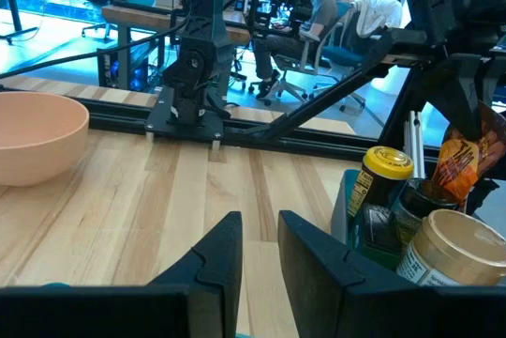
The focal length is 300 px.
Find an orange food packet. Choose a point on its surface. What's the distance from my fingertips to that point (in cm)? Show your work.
Where the fingertips would meet: at (264, 225), depth ≈ 11.0 cm
Orange food packet: at (468, 158), depth ≈ 29.0 cm
Ahead = object depth − fingertip depth = 29.0 − 11.0 = 18.0 cm
Right of the fingertips ≈ 21.5 cm
Down from the fingertips ≈ -3.3 cm
Distance = √(ahead² + right² + down²) = √(18.0² + 21.5² + (-3.3)²) = 28.2 cm
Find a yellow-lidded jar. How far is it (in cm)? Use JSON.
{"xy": [387, 168], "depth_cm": 30.9}
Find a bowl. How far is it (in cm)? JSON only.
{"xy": [10, 135], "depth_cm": 38.5}
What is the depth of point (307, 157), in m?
0.528
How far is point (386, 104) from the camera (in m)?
3.530
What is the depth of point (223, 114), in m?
0.550
